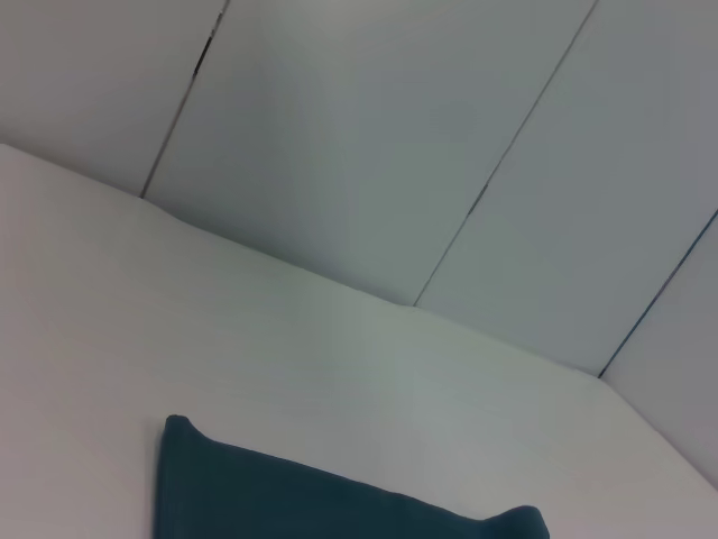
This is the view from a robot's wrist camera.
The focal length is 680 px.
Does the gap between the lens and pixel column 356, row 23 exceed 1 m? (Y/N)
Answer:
N
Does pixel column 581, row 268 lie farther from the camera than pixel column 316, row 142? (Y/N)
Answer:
Y
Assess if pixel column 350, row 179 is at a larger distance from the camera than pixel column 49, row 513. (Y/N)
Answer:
Y
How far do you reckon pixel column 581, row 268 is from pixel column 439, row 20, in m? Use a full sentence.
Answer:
As the crow flies, pixel column 581, row 268 to pixel column 439, row 20 is 0.435 m.
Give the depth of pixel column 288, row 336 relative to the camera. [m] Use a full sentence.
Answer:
Along the camera's viewing axis, pixel column 288, row 336 is 0.670 m out.
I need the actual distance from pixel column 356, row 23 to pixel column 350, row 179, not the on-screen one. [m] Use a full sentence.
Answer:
Measured in 3D, the distance from pixel column 356, row 23 to pixel column 350, row 179 is 0.183 m.
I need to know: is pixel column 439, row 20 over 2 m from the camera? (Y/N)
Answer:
N
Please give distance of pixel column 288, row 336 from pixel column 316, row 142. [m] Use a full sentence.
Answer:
The vector from pixel column 288, row 336 to pixel column 316, row 142 has a length of 0.270 m.
